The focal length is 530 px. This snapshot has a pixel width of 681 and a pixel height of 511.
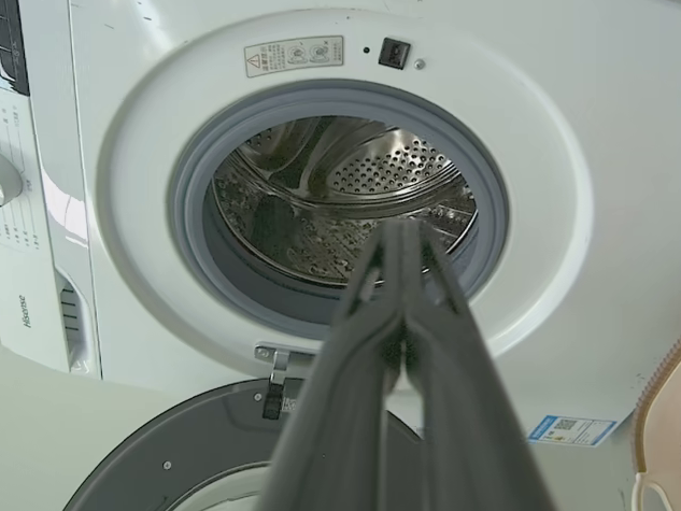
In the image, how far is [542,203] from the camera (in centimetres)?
50.2

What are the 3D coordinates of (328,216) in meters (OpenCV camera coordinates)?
(-0.022, -0.071, 0.961)

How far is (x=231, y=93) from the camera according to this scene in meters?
0.448

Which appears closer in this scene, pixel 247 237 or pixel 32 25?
pixel 32 25

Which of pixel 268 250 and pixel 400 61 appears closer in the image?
pixel 400 61

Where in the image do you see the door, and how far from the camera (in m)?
[142,492], 0.596 m

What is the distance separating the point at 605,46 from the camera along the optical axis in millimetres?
376

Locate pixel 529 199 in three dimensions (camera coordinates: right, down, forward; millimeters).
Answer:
(183, -54, 500)

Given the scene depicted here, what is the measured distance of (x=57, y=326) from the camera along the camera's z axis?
0.655 metres

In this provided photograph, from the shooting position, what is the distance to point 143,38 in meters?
0.403

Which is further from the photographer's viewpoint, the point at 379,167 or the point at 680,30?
the point at 379,167

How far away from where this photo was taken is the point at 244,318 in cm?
65.5

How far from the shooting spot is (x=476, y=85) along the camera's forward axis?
1.391 ft

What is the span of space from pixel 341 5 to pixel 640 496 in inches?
20.51

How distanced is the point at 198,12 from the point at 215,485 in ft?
1.564

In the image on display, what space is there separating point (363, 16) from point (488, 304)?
0.358 m

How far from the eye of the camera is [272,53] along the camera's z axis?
1.378 feet

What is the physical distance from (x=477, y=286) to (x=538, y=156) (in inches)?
6.71
